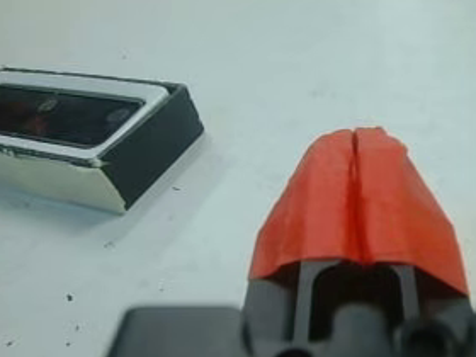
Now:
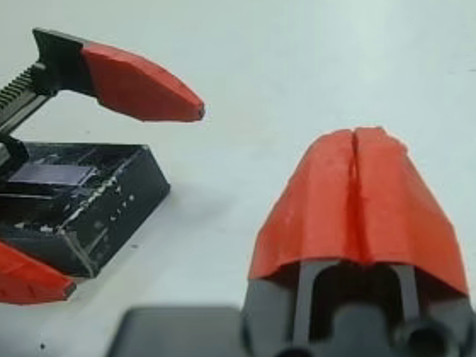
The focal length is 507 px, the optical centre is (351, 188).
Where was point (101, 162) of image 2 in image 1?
moved
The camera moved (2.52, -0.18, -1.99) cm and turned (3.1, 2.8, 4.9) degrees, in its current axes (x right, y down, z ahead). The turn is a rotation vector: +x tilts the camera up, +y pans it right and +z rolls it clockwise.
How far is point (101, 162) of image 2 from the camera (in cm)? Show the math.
Match in image 1: it moved, so can't triangulate
Depth ≈ 20.4 cm
